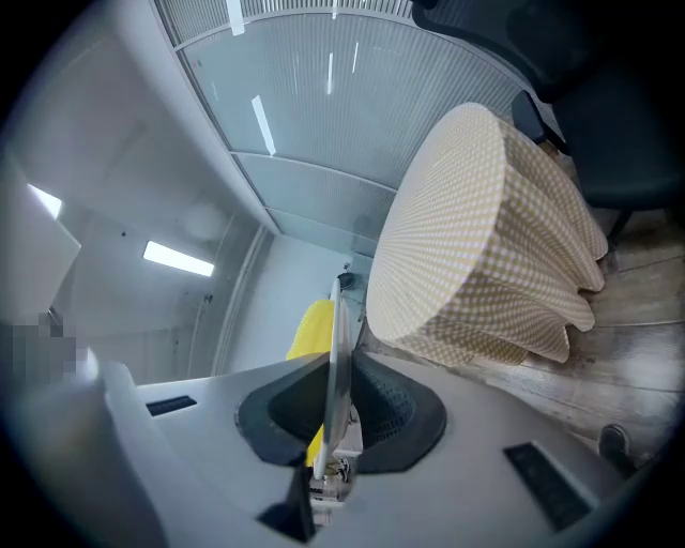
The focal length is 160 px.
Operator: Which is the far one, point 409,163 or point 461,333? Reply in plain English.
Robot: Point 409,163, it's more distant.
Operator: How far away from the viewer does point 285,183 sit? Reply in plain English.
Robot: 163.3 centimetres or so.
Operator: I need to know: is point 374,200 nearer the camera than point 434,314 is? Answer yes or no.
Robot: No
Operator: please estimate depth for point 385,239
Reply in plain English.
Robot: Roughly 97.8 centimetres from the viewpoint.
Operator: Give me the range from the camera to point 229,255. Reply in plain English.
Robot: Estimated at 291.5 centimetres.
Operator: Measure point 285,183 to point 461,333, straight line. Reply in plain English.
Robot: About 198.9 centimetres.
